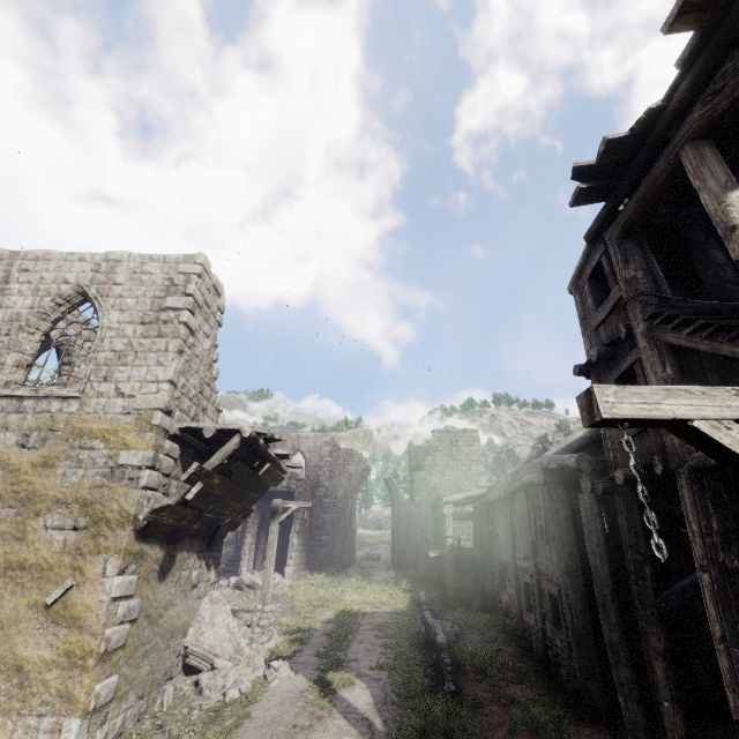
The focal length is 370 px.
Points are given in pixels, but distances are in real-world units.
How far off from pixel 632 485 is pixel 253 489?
10225 millimetres

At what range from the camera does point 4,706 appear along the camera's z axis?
20.8ft

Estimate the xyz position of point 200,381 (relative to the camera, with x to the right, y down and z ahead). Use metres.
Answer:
(-4.94, 0.35, 10.78)

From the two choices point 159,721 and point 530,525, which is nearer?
point 159,721

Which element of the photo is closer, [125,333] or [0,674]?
[0,674]

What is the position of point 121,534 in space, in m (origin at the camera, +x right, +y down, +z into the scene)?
(-5.05, 3.36, 7.54)

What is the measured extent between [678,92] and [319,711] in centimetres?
1373

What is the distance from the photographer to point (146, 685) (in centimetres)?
827

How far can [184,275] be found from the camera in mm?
10461

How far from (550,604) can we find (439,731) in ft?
16.5

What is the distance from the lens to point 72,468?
26.5ft

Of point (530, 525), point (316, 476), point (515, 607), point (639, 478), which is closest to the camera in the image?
point (639, 478)

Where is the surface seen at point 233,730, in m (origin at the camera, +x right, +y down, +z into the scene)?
(-2.75, 7.31, 7.49)

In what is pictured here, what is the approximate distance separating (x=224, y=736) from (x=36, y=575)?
4821 millimetres

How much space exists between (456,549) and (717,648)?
17.0 meters

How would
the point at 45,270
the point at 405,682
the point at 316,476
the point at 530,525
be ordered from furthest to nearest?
1. the point at 316,476
2. the point at 530,525
3. the point at 45,270
4. the point at 405,682

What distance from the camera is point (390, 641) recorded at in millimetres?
12852

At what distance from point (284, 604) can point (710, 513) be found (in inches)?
723

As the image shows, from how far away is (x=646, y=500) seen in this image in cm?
186

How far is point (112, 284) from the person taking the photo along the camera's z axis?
10266mm

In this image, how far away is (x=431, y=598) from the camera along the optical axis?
19016 mm

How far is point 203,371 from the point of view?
11008 mm

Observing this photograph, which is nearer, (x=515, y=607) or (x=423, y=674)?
(x=423, y=674)
